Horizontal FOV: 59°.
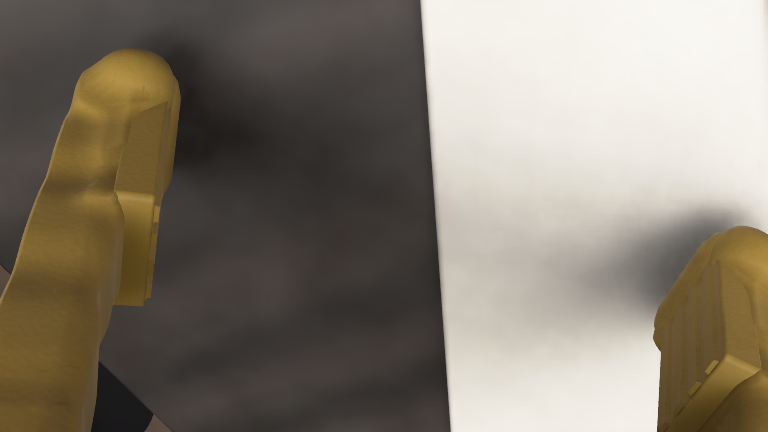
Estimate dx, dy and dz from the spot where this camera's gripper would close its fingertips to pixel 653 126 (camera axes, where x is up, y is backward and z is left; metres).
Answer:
(0.014, 0.006, -0.041)

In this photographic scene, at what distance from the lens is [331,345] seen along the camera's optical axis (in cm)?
17.2

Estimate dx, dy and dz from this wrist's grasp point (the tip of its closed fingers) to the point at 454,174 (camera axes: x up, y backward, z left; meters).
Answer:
(0.005, -0.003, -0.004)

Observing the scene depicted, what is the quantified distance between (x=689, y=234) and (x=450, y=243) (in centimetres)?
4.9

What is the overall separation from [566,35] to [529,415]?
9.9 cm

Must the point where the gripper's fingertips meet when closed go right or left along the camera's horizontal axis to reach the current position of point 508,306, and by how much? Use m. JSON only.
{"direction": "right", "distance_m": 0.018}

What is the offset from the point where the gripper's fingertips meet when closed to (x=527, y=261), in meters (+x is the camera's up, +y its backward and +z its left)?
(-0.013, -0.013, -0.021)

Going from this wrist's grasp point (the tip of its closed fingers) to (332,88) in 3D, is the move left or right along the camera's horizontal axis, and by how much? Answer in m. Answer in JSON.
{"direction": "left", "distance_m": 0.020}

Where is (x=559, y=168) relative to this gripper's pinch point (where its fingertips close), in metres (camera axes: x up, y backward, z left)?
(0.006, 0.000, -0.025)

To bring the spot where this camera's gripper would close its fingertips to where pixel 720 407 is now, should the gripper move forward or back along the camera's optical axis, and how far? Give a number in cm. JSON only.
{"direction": "back", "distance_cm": 3.1}

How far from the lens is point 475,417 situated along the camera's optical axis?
6.97 inches

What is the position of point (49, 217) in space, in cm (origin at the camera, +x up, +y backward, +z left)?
(0.0, -8.8, 4.3)

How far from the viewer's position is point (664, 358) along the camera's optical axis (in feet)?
0.414

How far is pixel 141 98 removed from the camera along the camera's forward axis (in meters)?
0.113

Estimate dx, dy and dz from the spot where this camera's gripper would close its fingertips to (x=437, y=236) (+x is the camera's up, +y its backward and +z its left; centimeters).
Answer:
(-0.8, -1.3, -0.2)

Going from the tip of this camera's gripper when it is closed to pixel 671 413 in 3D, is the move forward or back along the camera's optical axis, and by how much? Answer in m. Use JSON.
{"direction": "back", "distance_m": 0.023}

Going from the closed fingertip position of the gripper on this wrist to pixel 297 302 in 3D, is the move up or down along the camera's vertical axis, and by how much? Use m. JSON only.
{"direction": "down", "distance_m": 0.024}

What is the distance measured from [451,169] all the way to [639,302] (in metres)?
0.053

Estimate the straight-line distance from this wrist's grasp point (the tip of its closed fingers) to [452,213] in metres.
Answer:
0.010

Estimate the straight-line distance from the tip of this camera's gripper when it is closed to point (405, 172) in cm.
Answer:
1.1
